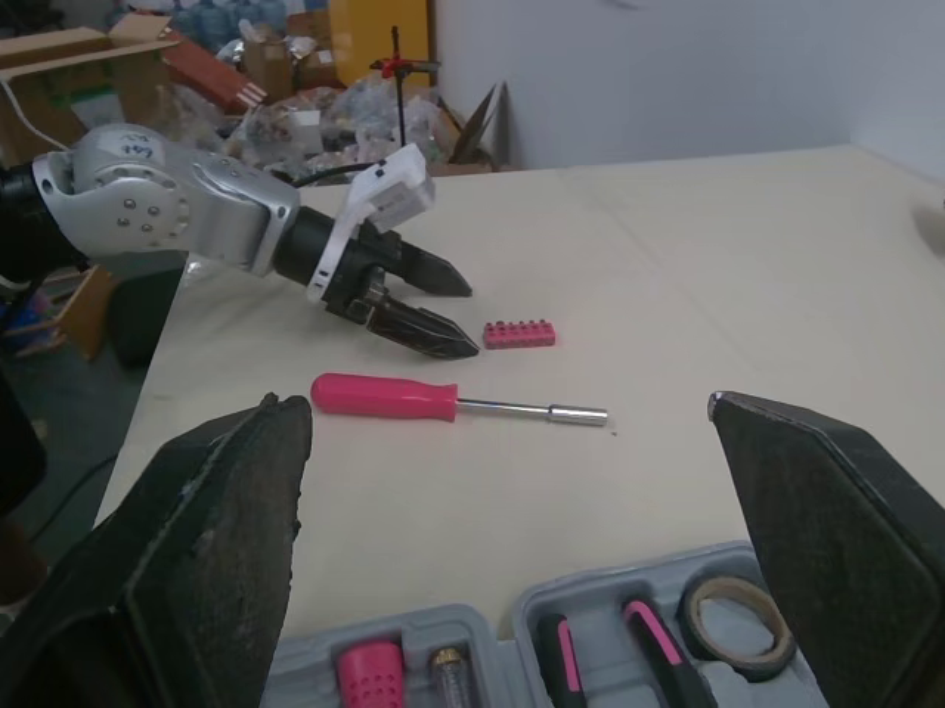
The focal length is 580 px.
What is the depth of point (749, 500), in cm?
9.1
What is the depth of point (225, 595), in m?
0.064
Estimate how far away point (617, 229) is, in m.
0.553
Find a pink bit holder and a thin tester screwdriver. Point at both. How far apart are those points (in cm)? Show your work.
Pink bit holder: pixel (369, 667), depth: about 21.1 cm
Thin tester screwdriver: pixel (349, 394), depth: about 33.7 cm
Difference in the image plane: about 9.8 cm
Depth difference = 33.7 - 21.1 = 12.6 cm
Distance = sqrt(difference in the image plane^2 + depth difference^2) = sqrt(9.8^2 + 12.6^2) = 16.0 cm
